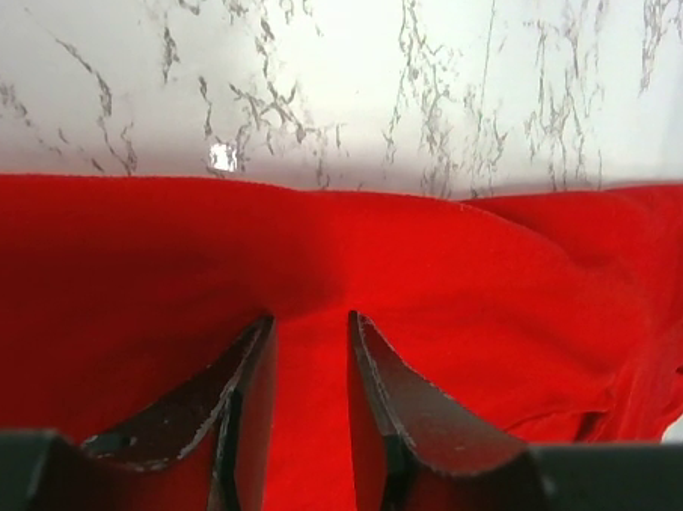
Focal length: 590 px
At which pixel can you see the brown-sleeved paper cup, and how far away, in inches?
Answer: not in view
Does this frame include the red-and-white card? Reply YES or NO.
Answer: NO
